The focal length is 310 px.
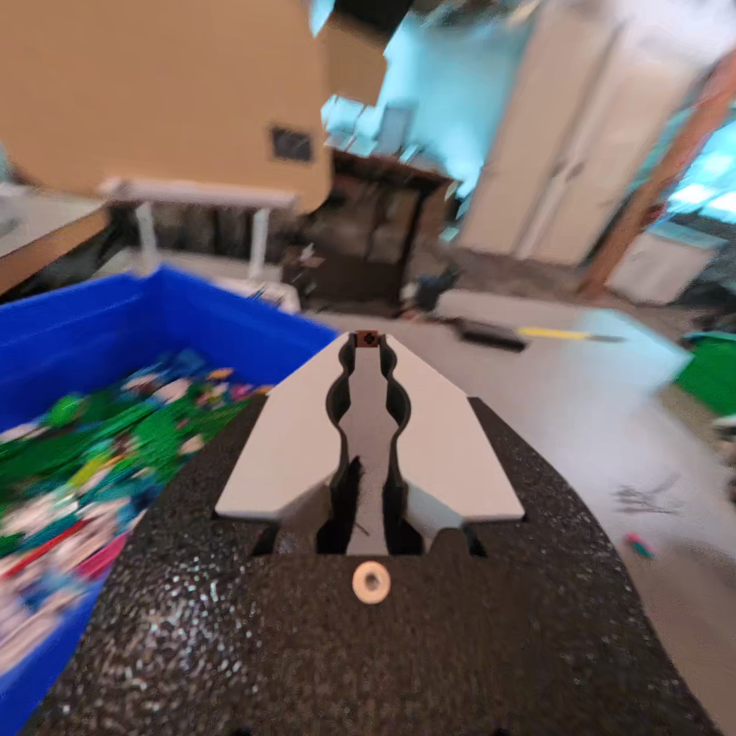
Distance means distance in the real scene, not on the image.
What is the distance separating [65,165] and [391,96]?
3.875 meters

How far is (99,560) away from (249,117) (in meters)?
0.458

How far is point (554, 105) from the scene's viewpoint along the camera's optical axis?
344.0cm

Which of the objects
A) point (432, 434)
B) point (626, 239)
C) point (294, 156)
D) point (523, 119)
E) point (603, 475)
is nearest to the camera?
point (432, 434)

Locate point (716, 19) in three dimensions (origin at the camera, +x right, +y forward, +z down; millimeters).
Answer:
(3616, 3206, -3616)

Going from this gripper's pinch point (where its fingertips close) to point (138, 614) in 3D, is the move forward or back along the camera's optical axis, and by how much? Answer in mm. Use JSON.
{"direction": "back", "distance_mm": 103}

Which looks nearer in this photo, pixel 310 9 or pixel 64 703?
pixel 64 703

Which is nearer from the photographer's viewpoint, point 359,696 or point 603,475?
point 359,696

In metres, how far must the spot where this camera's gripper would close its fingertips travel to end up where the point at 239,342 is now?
0.234

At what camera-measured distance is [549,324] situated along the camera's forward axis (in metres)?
0.722

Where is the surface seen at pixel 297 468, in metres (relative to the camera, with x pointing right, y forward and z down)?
(-0.017, 0.073, 0.024)

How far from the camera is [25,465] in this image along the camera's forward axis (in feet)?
0.735

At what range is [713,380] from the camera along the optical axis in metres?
0.553

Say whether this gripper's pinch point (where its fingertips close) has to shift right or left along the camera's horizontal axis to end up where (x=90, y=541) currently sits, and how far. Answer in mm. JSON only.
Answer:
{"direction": "left", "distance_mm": 182}

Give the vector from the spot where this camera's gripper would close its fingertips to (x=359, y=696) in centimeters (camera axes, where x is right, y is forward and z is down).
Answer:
(-0.1, -11.3, 5.7)

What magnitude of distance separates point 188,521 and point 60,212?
2.001 ft

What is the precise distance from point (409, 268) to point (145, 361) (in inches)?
111.76

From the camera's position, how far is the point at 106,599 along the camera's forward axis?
0.167 ft

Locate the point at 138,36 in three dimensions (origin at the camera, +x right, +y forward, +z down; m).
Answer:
(-0.214, 0.288, -0.310)

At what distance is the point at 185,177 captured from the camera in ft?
1.128

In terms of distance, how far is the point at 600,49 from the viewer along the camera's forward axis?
10.518 feet

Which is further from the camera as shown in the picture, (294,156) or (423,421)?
(294,156)

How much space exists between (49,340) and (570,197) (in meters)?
5.352

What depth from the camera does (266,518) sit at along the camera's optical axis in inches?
2.47

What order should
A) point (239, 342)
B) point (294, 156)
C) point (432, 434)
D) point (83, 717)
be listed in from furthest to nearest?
point (294, 156) → point (239, 342) → point (432, 434) → point (83, 717)

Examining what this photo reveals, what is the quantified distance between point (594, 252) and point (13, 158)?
6.192 m

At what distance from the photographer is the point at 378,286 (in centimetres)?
63.7
